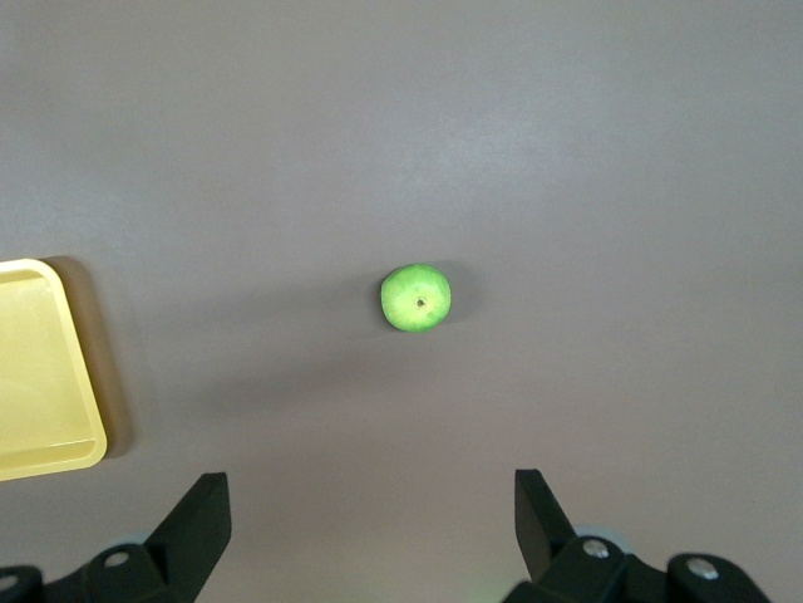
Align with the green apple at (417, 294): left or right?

right

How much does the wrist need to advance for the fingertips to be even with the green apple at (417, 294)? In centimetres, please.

36.1

